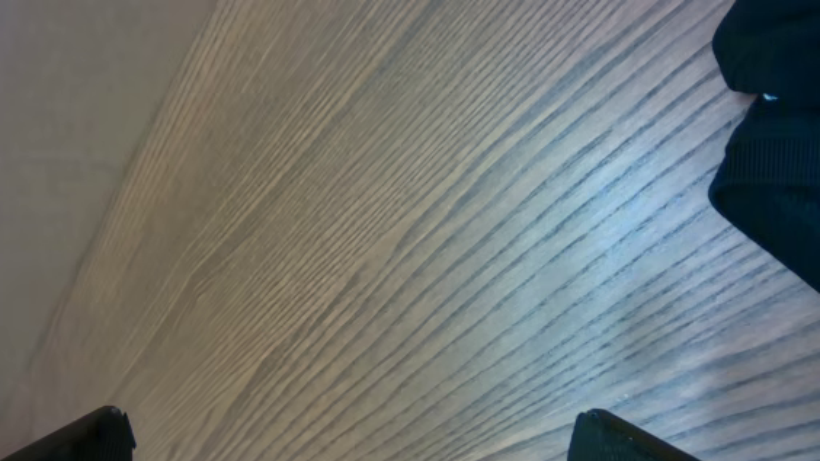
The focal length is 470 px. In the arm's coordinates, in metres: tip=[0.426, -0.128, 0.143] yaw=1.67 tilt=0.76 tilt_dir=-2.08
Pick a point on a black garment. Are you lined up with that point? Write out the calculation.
Black garment: at (766, 41)
Going straight down, the gripper lands at: (556, 329)
Error right in the image ~ 0.069 m
Error up in the image ~ 0.107 m
Image right, in the arm's axes = (cos(yaw), sin(yaw)) = (cos(1.67), sin(1.67)) = (-0.099, 0.995)
Image up, in the arm's axes = (-sin(yaw), cos(yaw)) = (-0.995, -0.099)
Move = error right * image right + error up * image up = 0.069 * (-0.099, 0.995) + 0.107 * (-0.995, -0.099) = (-0.113, 0.058) m
New position = tip + move = (0.426, -0.128) + (-0.113, 0.058) = (0.313, -0.070) m
Length of the move = sqrt((-0.113)**2 + 0.058**2) = 0.127 m
Lined up (within 0.02 m)? 0.127 >= 0.02, so no
